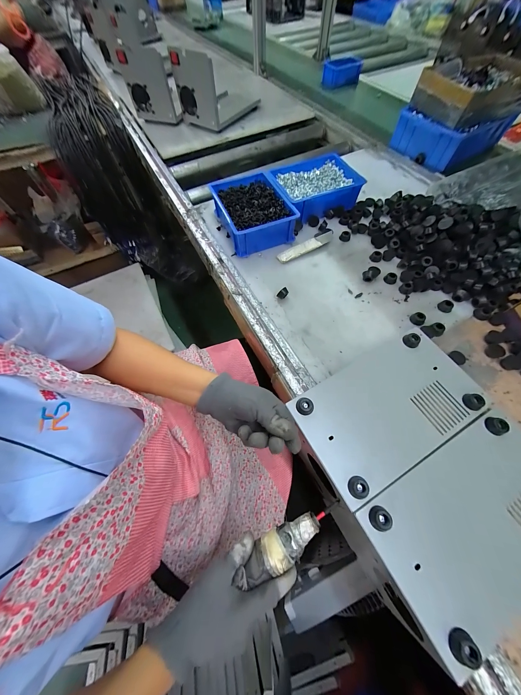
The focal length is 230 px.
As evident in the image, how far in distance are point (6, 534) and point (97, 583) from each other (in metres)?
0.078

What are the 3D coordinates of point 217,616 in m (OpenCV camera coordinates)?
(-0.045, 0.285, 0.242)

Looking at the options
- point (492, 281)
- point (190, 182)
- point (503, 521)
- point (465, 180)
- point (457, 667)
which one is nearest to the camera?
point (457, 667)

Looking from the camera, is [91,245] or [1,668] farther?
[91,245]

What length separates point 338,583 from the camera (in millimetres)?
448

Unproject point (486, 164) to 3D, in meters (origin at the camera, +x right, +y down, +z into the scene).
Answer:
(0.491, -0.398, 0.495)

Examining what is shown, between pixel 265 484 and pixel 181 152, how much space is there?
100.0 cm

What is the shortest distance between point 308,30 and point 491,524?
2.653 meters

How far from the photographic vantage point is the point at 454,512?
0.277 m

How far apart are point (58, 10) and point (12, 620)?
2607 millimetres

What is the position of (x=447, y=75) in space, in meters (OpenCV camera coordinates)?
(0.487, -0.706, 0.592)

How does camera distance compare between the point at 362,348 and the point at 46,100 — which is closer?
the point at 362,348

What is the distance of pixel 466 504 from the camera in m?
0.281

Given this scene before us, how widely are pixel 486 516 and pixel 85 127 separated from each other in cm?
143.5

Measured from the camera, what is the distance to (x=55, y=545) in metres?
0.154

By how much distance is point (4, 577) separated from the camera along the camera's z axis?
0.132 m

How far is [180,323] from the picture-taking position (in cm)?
134.9

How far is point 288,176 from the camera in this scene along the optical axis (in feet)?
1.833

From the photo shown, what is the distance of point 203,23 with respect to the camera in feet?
3.979

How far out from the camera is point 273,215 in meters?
0.497

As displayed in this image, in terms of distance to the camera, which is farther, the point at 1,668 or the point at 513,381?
the point at 513,381

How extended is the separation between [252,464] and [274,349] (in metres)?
0.224

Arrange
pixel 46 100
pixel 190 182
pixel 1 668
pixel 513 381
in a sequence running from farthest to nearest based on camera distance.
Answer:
pixel 46 100 → pixel 190 182 → pixel 513 381 → pixel 1 668
